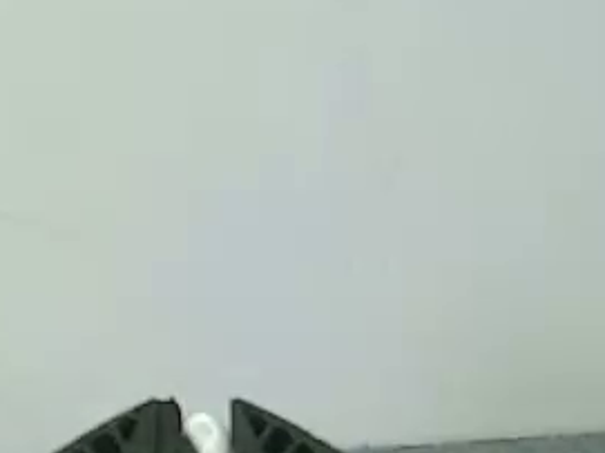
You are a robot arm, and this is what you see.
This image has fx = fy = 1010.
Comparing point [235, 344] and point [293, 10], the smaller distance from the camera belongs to point [293, 10].
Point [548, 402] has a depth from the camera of 629 mm.
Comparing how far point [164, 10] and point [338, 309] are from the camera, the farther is point [338, 309].
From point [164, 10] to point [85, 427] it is 265 mm.
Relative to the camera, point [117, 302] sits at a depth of 576 mm.
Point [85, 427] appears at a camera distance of 613 mm.
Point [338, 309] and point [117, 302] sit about 129 mm from each other.
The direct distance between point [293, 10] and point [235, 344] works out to 201 mm.
